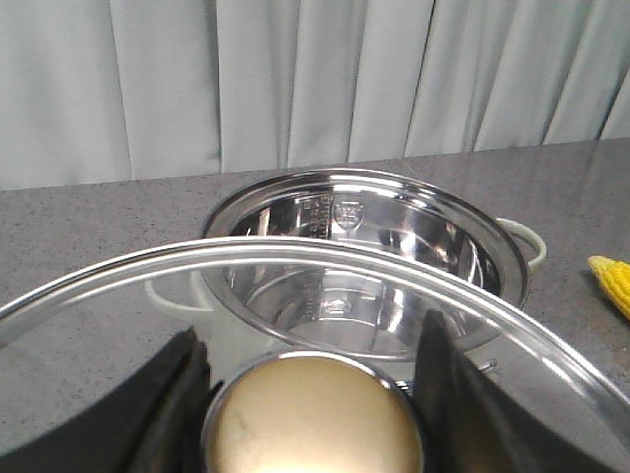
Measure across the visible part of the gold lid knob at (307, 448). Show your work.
Real size: about 3.7 cm
Opposite edges: (206, 463), (418, 432)
Size in the image = sqrt((418 - 206)^2 + (463 - 432)^2) = 214 px
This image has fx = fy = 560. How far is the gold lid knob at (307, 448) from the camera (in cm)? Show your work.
Distance = focal length * real size / size in the image = 560 * 3.7 / 214 = 9.7 cm
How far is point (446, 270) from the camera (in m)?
0.469
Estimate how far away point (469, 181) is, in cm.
81.6
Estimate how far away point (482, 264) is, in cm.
42.9
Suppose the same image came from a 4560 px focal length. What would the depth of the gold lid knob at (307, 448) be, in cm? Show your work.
Distance = focal length * real size / size in the image = 4560 * 3.7 / 214 = 78.8 cm
